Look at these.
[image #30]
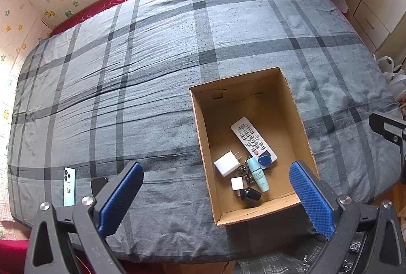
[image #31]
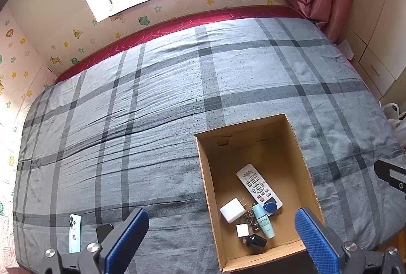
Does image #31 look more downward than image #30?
no
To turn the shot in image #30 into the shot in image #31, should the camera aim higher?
yes
